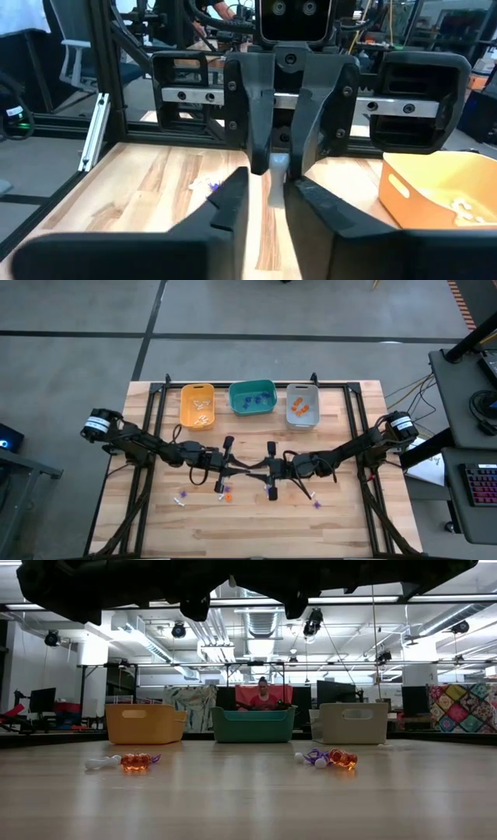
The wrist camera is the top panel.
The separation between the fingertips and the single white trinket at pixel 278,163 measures 1.1 centimeters.
